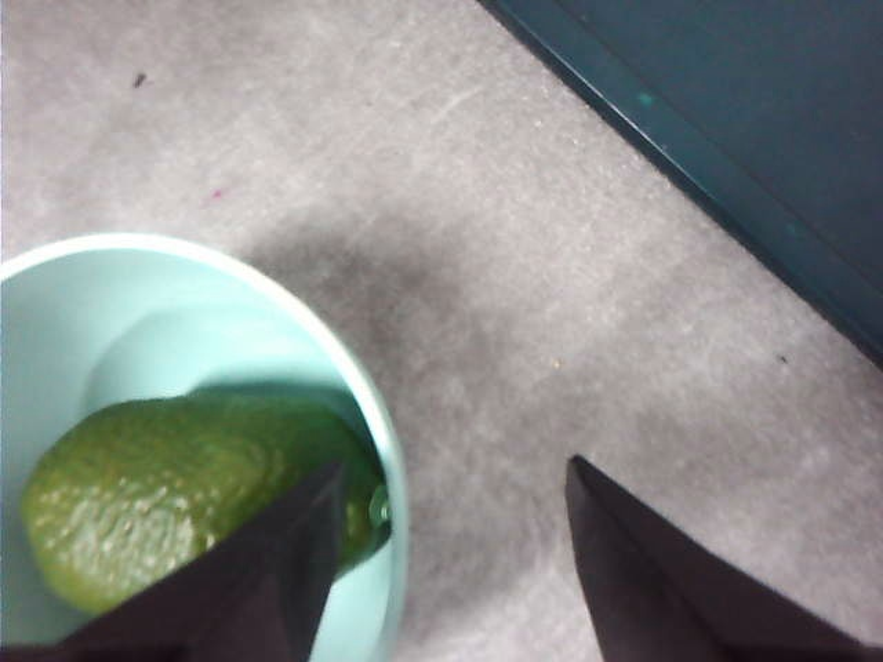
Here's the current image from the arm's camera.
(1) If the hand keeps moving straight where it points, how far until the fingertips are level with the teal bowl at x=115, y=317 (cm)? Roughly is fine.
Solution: around 4 cm
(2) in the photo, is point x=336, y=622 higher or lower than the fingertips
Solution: lower
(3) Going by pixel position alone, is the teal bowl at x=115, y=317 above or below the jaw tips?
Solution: above
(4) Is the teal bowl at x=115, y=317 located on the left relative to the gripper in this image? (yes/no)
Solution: yes
